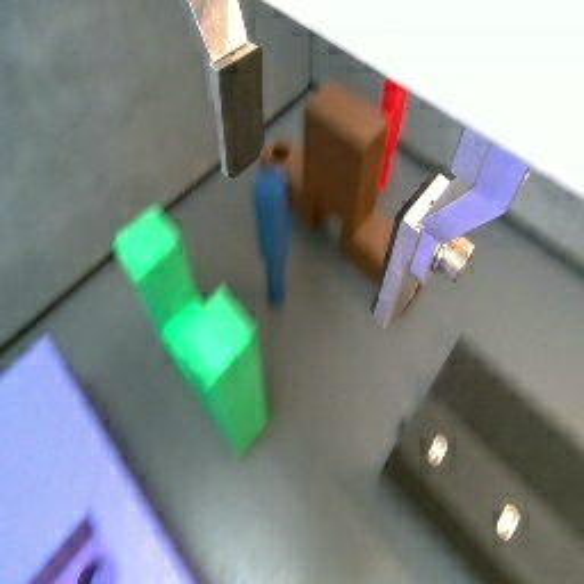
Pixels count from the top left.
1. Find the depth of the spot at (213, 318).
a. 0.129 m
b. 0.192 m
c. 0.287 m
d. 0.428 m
b. 0.192 m
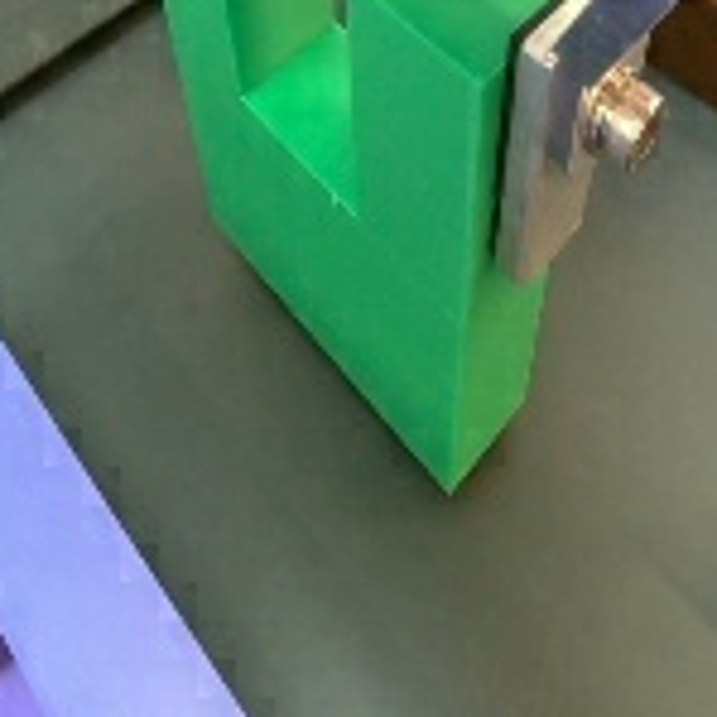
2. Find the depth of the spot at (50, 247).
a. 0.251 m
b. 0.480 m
a. 0.251 m
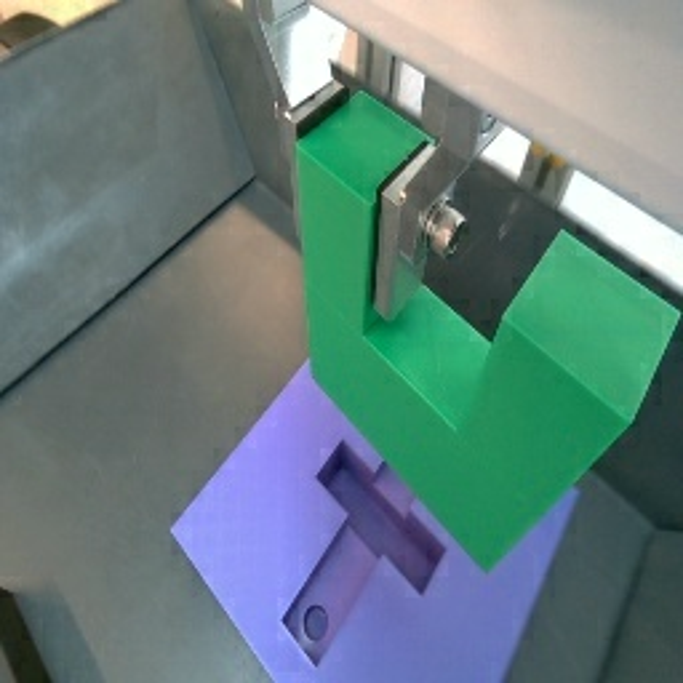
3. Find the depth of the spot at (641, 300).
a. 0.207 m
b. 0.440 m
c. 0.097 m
c. 0.097 m
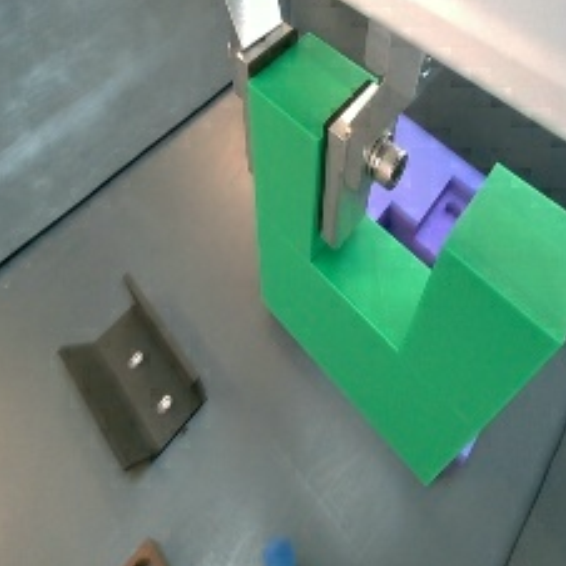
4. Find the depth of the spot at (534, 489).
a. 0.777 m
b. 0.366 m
b. 0.366 m
